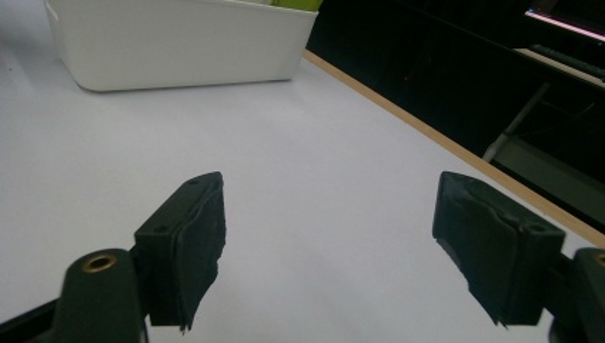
Give me the direct distance from point (100, 240) to point (220, 165). (Unit: centimetres) Return JSON.
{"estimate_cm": 10.5}
Check the photo: how much farther is point (530, 146) than point (100, 240) in centimetres? Return JSON.
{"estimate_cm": 132.3}
From where this photo was taken, how far away is point (56, 160) in centimetres? Return JSON.
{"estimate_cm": 21.2}
For point (220, 165) and point (196, 262), how much farther from the camera is the first in centimetres? Return JSON.
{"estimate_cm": 18.5}
